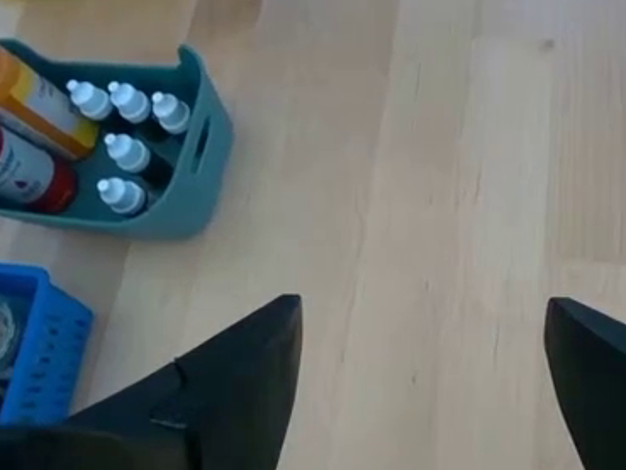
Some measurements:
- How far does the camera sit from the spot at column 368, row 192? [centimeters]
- 30.5cm.
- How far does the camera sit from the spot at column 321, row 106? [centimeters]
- 33.0cm.
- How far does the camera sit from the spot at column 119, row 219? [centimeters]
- 33.8cm.
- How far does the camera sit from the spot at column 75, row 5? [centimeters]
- 41.1cm.
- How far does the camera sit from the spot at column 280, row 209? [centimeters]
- 31.7cm.
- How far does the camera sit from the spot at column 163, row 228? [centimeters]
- 29.3cm.
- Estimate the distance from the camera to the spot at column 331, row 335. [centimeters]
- 28.7cm.
